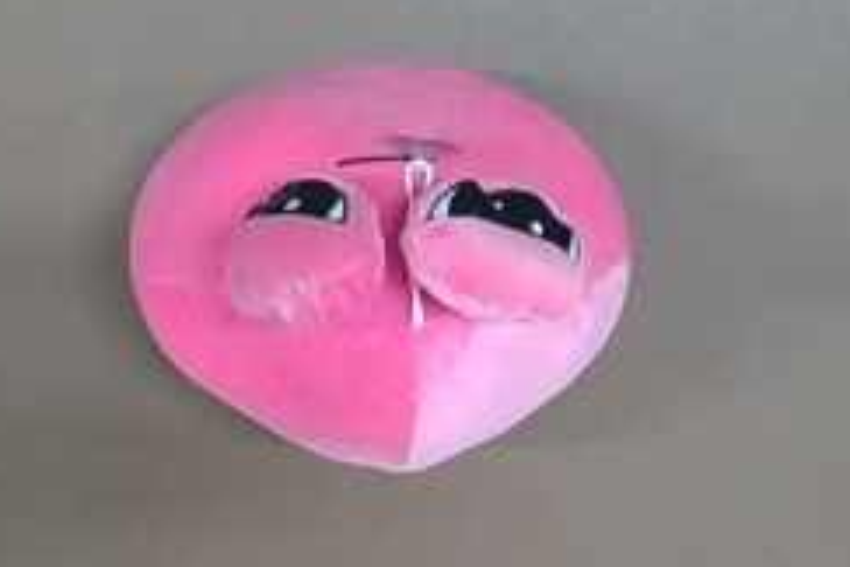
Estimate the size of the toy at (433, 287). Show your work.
True span ≈ 16.6 cm
Endpoints: (193, 127), (572, 380)
Span in the image = √((572 - 193)² + (380 - 127)²) = 456 px
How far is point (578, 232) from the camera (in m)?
0.476
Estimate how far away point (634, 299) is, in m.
0.596
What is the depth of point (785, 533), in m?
0.613
